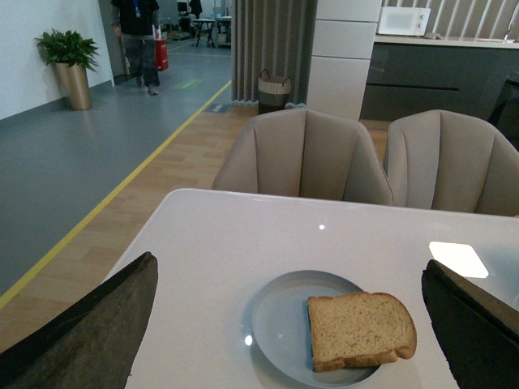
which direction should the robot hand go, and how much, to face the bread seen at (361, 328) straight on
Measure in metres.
right 0.129m and down 0.298m

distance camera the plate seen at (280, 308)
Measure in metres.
0.500m

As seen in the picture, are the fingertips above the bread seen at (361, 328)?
yes

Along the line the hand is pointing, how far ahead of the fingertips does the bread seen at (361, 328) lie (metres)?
0.209m

